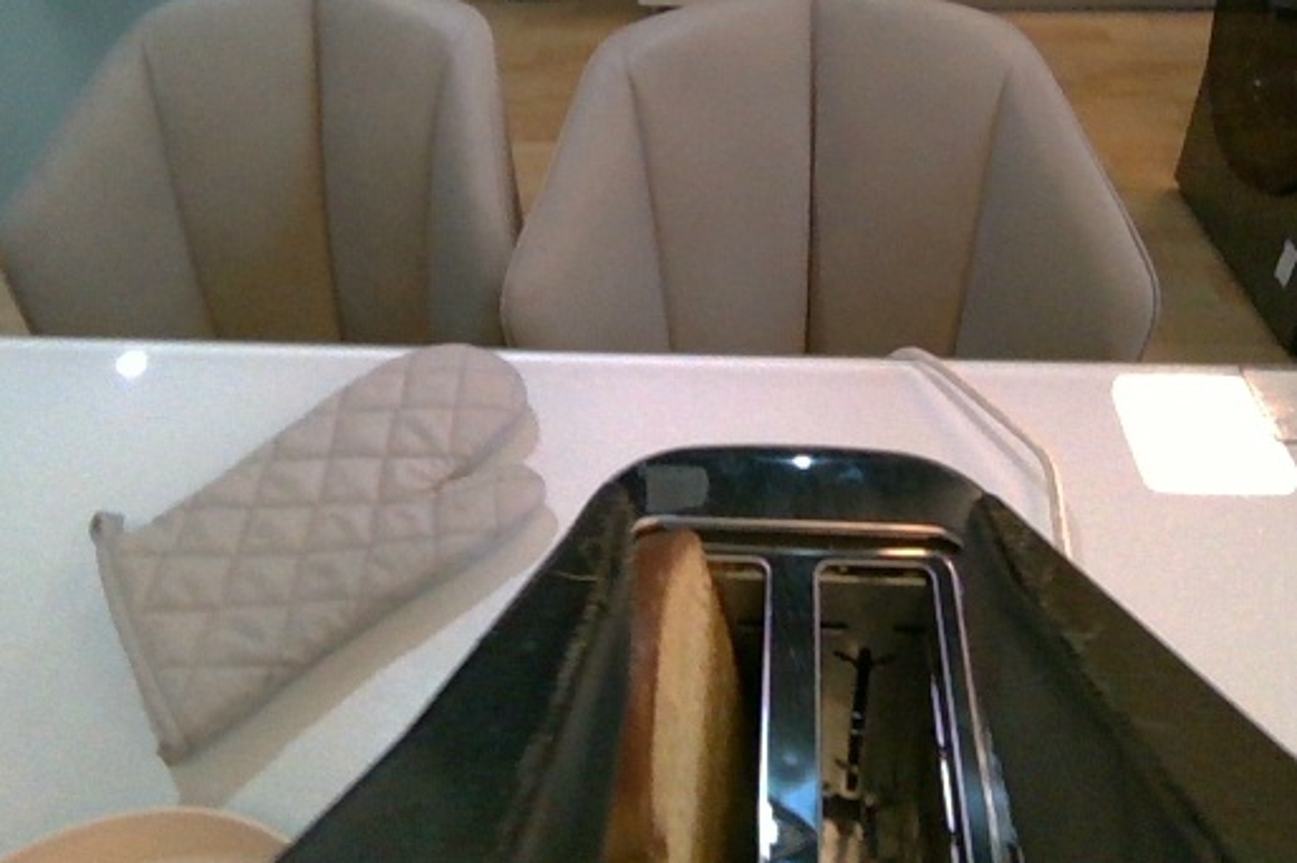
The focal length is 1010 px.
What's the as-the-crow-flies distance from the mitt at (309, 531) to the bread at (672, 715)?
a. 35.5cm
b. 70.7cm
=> a
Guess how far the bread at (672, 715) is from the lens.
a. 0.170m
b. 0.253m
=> b
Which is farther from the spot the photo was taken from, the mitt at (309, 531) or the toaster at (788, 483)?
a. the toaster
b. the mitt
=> b
